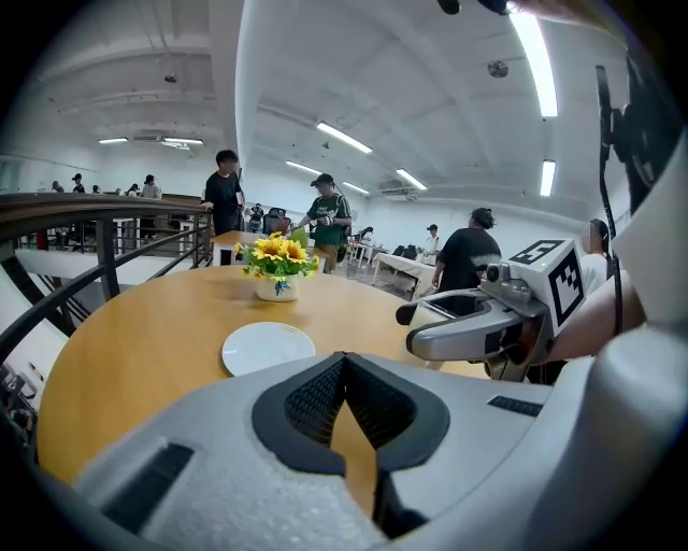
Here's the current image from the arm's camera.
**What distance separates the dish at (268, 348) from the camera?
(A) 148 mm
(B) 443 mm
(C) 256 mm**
(C) 256 mm

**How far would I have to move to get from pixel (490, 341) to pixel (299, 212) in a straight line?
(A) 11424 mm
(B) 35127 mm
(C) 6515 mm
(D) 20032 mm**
(C) 6515 mm

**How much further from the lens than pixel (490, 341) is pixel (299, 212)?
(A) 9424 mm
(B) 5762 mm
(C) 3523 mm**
(B) 5762 mm

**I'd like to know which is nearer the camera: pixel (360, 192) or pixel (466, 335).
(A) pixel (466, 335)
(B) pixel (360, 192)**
(A) pixel (466, 335)

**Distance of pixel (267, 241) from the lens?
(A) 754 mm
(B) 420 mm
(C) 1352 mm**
(B) 420 mm

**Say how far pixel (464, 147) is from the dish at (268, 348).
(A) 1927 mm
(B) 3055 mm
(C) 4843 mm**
(C) 4843 mm

